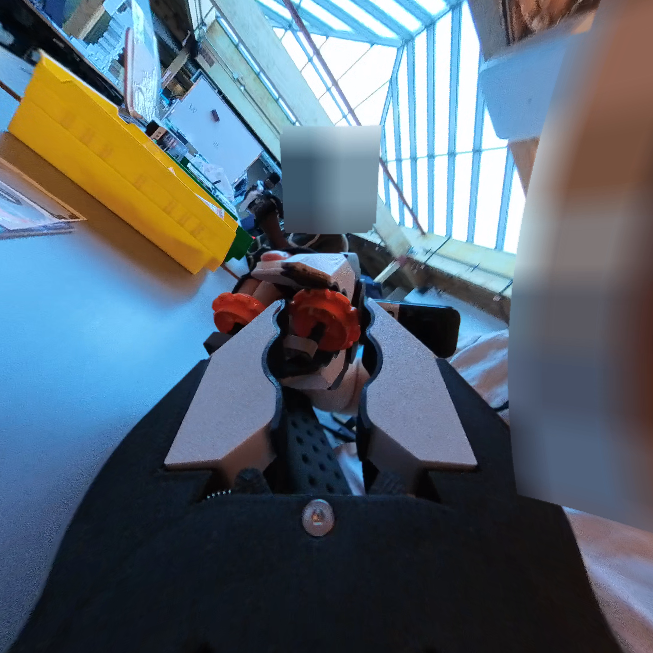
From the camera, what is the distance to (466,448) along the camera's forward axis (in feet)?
0.21

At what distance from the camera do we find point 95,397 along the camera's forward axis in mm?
164

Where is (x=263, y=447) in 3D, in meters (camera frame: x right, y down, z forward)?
(-0.016, 0.031, 0.070)

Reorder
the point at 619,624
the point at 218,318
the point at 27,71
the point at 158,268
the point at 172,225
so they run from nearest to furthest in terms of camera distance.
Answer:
the point at 218,318 < the point at 619,624 < the point at 158,268 < the point at 172,225 < the point at 27,71

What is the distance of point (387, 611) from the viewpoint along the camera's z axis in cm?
4.0

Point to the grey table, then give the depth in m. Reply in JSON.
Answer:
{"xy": [70, 335], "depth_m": 0.183}

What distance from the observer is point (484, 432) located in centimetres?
6.9

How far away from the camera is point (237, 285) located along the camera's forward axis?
0.24 metres

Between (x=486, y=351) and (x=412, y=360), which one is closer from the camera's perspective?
(x=412, y=360)

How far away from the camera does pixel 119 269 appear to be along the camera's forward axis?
294 millimetres

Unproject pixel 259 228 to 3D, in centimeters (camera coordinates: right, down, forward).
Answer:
(-21.7, -31.7, 88.9)

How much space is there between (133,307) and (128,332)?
0.147 ft

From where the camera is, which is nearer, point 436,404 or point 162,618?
point 162,618

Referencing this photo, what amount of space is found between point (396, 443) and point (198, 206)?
1.486ft

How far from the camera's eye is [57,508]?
4.49 inches

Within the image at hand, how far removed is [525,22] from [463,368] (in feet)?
9.23

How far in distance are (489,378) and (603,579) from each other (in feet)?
0.60

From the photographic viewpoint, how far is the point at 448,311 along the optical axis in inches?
8.76
